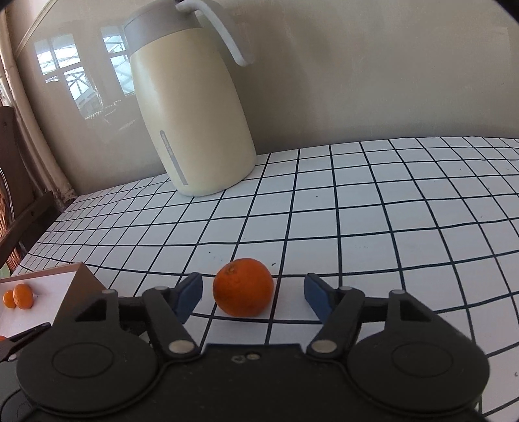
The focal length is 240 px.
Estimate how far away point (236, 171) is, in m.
0.314
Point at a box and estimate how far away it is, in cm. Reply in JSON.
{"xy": [51, 292], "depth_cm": 21.5}
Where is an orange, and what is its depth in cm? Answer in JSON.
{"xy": [244, 284], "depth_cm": 15.0}
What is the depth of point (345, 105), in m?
0.322
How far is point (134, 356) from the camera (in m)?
0.048
